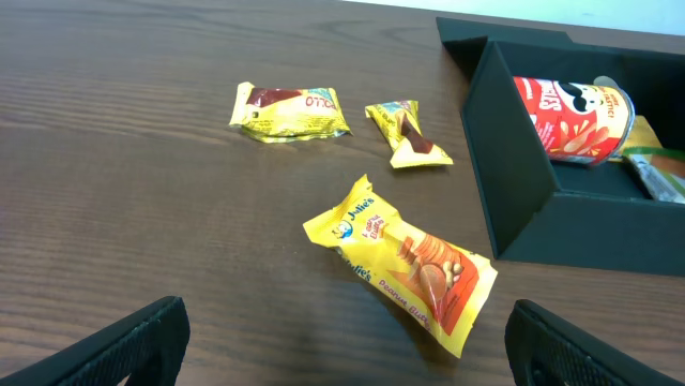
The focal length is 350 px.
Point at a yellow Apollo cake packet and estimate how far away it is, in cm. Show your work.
Pixel: (279, 114)
Edges: (233, 110), (342, 118)
Size in pixels = sqrt((342 - 233)^2 + (118 - 110)^2) = 109 px
True size: about 9.5 cm
Depth = focal length * true size / size in pixels = 350 * 9.5 / 109 = 30.5 cm
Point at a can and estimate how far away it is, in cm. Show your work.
Pixel: (581, 114)
Edges: (567, 161), (575, 83)
Size in pixels = sqrt((575 - 567)^2 + (161 - 83)^2) = 78 px
True size: about 6.4 cm
Depth = focal length * true size / size in pixels = 350 * 6.4 / 78 = 28.7 cm
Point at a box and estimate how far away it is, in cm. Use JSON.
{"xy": [576, 216], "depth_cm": 20.6}
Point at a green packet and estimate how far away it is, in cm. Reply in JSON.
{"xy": [657, 162], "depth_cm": 29.7}
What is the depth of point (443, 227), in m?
0.269
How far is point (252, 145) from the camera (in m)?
0.312
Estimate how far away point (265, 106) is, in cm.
29.5
